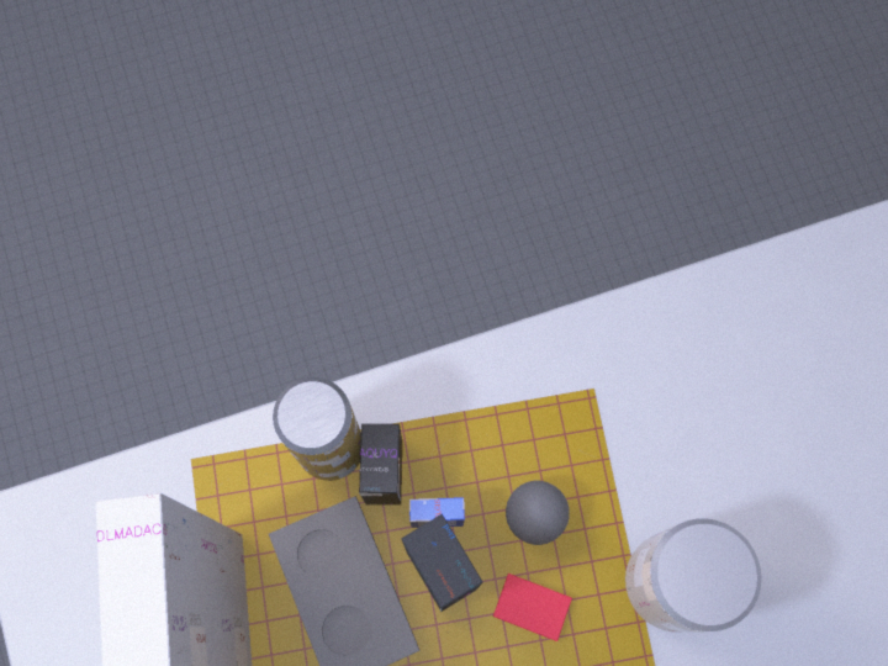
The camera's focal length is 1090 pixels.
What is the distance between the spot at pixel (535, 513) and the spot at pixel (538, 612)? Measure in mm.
79 millimeters
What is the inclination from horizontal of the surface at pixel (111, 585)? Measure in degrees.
0°
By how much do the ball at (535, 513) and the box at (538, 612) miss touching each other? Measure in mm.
27 millimeters
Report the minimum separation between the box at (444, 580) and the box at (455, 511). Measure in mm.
3 millimeters
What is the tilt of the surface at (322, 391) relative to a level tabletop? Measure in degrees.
1°
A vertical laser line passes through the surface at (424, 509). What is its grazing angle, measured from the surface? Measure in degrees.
90°
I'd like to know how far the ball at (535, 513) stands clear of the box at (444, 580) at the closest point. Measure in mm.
44 millimeters
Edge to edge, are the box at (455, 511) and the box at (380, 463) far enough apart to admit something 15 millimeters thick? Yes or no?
no
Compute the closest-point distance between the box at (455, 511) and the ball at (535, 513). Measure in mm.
32 millimeters
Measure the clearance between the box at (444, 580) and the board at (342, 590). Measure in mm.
19 millimeters
